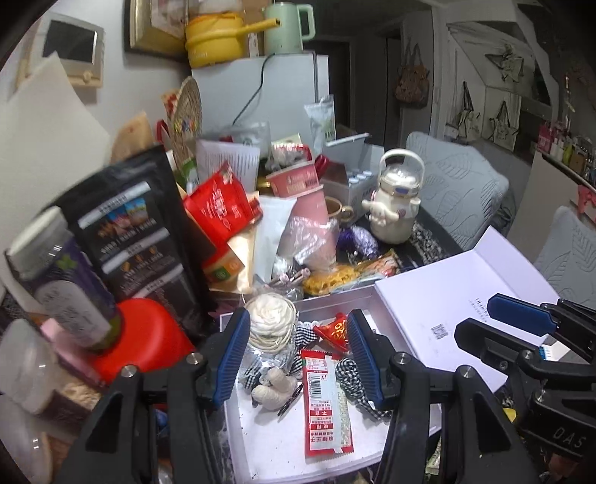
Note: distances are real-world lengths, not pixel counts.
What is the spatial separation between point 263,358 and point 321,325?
10.1 cm

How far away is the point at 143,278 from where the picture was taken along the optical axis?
21.4cm

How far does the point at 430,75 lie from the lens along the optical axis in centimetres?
133.4

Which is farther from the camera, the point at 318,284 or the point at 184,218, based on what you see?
the point at 318,284

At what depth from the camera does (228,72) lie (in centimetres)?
64.9

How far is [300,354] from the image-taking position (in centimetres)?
26.4

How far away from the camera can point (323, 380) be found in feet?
0.796

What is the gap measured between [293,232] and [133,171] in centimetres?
22.0

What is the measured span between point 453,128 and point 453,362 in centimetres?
197.3

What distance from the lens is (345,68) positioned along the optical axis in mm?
2826

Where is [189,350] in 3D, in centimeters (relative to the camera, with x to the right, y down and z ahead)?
(-10.9, 10.7, 19.5)

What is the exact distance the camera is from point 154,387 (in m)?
0.059

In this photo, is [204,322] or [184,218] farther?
[204,322]

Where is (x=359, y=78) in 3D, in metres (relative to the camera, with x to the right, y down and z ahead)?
(0.929, -2.488, 2.806)

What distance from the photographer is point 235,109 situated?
744mm

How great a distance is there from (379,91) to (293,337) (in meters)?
3.333

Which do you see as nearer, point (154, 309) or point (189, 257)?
point (154, 309)

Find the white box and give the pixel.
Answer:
(266, 451)

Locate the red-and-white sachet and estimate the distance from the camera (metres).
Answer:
[326, 402], 0.219 metres
